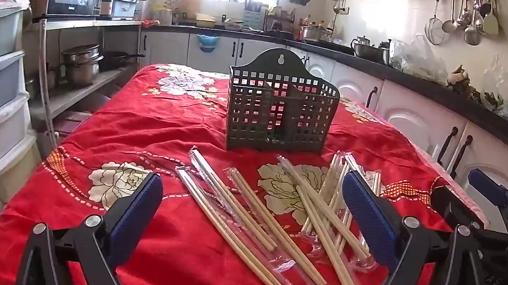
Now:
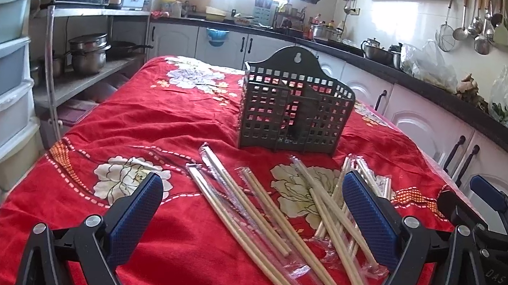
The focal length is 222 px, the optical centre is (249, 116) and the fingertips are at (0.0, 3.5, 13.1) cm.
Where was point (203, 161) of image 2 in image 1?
[192, 163]
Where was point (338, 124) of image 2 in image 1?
[325, 122]
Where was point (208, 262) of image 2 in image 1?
[194, 257]
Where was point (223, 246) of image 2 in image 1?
[209, 242]
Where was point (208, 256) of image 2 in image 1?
[194, 252]
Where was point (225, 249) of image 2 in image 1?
[212, 245]
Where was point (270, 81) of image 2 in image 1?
[255, 83]
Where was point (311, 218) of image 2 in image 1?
[297, 214]
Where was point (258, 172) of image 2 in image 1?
[245, 172]
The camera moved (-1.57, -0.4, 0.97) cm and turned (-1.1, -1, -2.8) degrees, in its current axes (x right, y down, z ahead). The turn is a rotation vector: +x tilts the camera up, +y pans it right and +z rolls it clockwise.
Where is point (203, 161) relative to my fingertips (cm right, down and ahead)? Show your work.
In image 1: (192, 163)
Lens distortion: small
Corrected for the turn = (192, 163) rotated by (1.1, 1, 2.8) degrees = (194, 156)
Shift in x = 194 − 203 = -9 px, too small to triangulate
Estimated depth ≈ 29.0 cm
Right of the camera ≈ -6.1 cm
Down from the camera ≈ 6.0 cm
From the fingertips = (right, down, depth) − fingertips = (-6.1, 6.0, 29.0) − (0.0, 3.5, 13.1) = (-6.1, 2.5, 15.9) cm
Between the fingers? no
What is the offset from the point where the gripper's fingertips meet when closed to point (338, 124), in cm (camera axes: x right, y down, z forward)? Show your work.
In image 1: (325, 122)
Lens distortion: too large to triangulate
Estimated depth ≈ 34.4 cm
Right of the camera ≈ 14.8 cm
Down from the camera ≈ 1.2 cm
From the fingertips = (right, down, depth) − fingertips = (14.8, 1.2, 34.4) − (0.0, 3.5, 13.1) = (14.8, -2.3, 21.3) cm
Between the fingers? no
